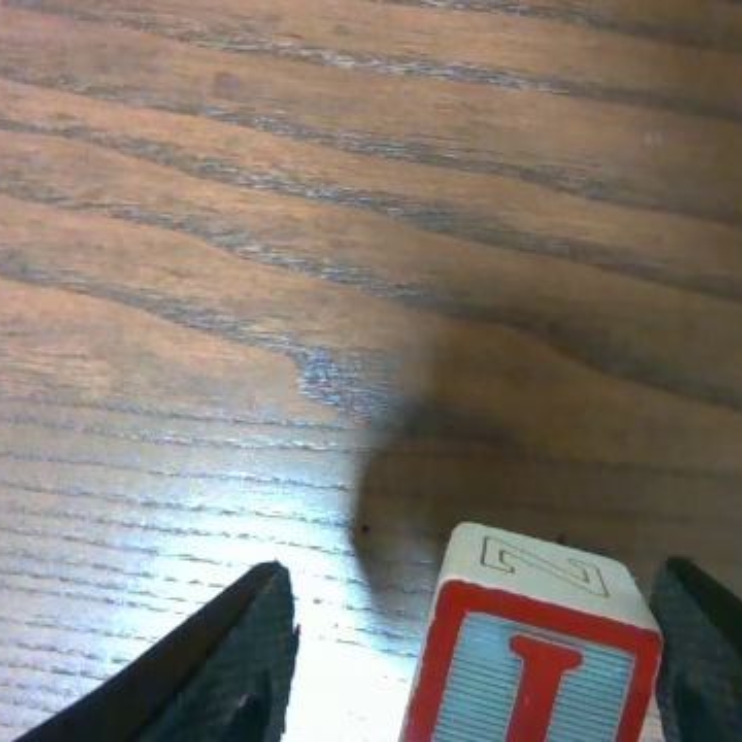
How far should the hand move laterally to line up with the block? A rough figure will do. 1 centimeter right, roughly.
